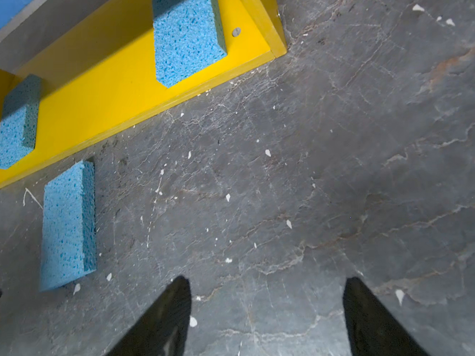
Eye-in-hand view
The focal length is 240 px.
- How far to the left or right of where the gripper is pointing is the light-blue sponge at <188, 26>?
- Left by 7.5 centimetres
- gripper cam: up or down to line up with the light-blue sponge at <188, 26>?
- Up
- In the direction the gripper is pointing, how far off is the light-blue sponge at <188, 26>?
- 20.7 centimetres
